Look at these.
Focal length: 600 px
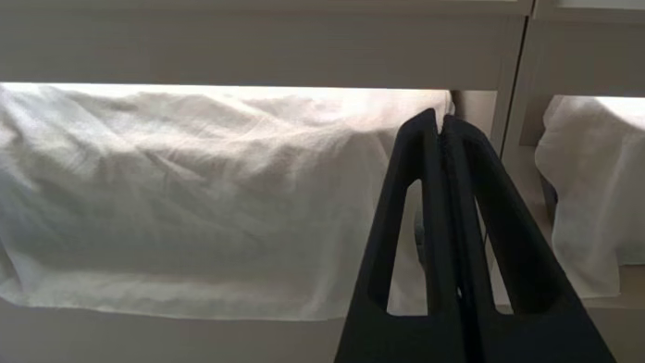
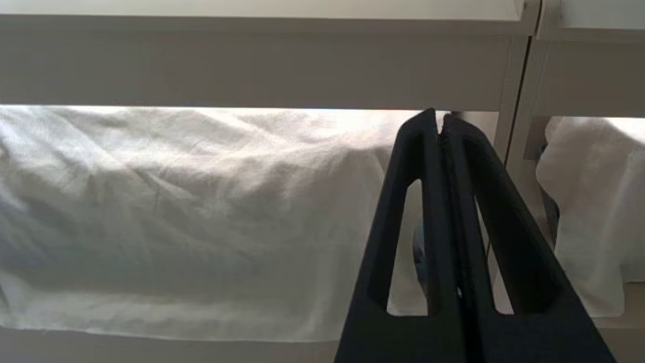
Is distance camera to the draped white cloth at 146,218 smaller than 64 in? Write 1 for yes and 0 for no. 1
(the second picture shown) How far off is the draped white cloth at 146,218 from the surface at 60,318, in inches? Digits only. 8
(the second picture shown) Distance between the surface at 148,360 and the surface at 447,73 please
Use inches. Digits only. 27
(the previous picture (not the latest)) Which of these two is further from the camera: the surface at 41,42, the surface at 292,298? surface at 292,298
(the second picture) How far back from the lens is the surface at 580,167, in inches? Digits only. 32
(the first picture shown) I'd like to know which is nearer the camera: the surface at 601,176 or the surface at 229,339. surface at 601,176
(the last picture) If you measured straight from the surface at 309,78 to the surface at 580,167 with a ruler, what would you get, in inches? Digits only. 19
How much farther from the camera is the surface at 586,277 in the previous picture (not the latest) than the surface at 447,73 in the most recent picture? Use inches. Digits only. 13
